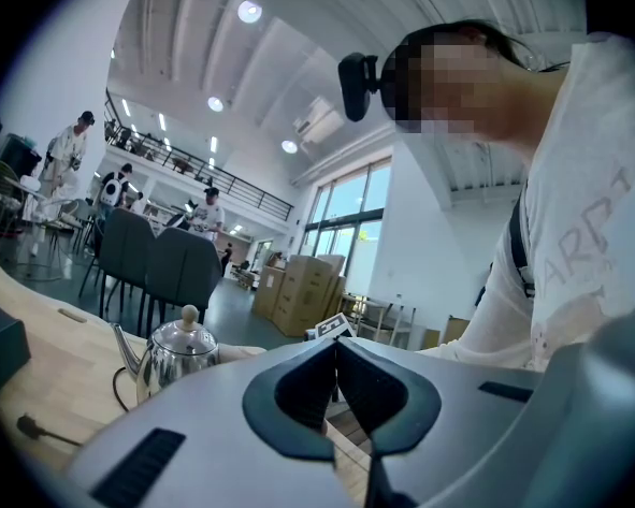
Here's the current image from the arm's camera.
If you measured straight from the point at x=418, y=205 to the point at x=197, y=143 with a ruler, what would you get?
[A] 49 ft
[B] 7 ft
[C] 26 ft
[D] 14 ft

[C]

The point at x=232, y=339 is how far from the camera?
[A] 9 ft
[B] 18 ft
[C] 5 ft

[C]

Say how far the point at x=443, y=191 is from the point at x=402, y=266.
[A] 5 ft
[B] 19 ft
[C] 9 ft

[A]

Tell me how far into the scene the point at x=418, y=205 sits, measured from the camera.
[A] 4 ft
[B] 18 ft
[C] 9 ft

[C]

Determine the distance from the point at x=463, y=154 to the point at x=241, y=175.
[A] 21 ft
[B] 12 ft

[A]

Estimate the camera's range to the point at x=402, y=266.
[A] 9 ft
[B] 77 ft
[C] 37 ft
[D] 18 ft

[A]

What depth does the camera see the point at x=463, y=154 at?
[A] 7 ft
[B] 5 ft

[B]

